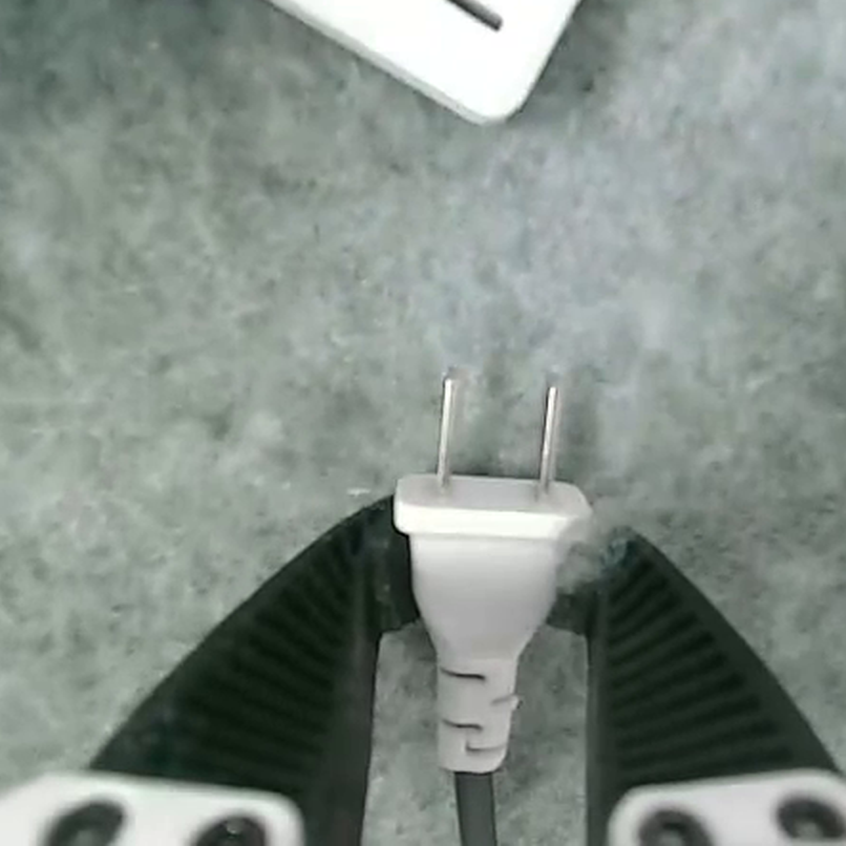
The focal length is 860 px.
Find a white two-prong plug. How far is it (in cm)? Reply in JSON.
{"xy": [489, 535], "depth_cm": 10.5}
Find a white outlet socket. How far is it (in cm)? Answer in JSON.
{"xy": [461, 10], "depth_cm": 9.2}
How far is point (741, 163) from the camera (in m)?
0.118
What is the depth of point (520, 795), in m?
0.133
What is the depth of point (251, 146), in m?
0.109
